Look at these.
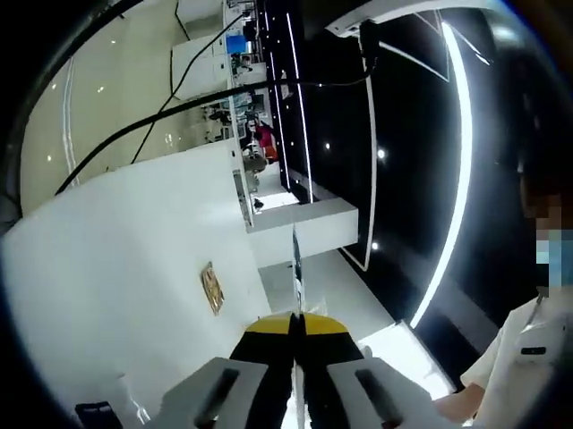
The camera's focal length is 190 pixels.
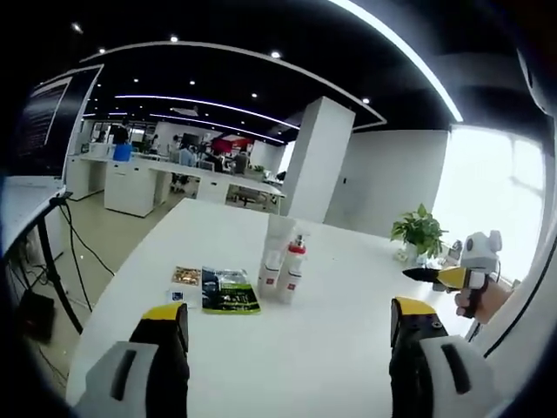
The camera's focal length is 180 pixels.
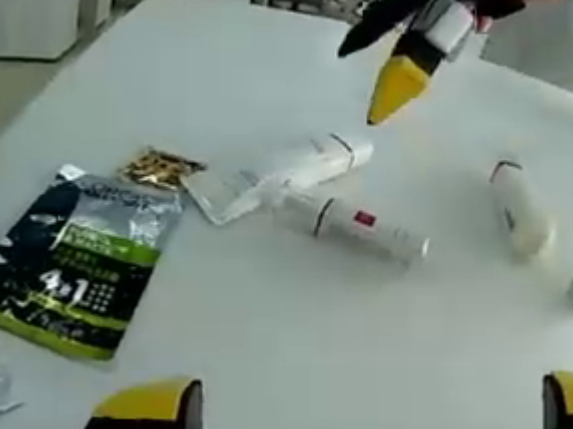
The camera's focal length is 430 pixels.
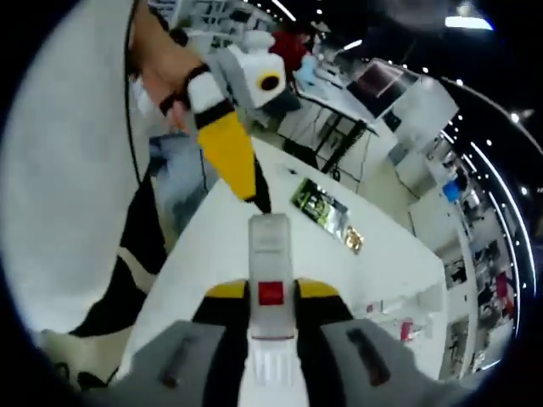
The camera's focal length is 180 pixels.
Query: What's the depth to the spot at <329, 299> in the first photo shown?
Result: 314 cm
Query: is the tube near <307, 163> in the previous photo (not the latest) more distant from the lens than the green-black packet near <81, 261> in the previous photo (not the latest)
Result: yes
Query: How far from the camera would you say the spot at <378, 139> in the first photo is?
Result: 240 cm
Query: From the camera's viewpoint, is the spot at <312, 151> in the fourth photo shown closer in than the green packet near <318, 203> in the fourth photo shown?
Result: no
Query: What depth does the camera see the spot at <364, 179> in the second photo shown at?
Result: 320 cm
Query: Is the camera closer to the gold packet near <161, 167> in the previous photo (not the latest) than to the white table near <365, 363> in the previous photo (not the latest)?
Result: no
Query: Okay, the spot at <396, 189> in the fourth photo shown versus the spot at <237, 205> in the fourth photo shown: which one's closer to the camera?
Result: the spot at <237, 205> in the fourth photo shown
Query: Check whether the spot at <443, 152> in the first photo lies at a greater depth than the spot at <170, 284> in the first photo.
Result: yes
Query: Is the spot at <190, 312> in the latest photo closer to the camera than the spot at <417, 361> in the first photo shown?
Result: yes
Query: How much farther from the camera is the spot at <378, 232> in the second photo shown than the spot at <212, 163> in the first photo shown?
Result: 231 cm
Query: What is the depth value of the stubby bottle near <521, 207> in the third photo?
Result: 36 cm
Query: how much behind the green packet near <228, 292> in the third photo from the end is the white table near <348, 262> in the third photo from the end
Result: 38 cm
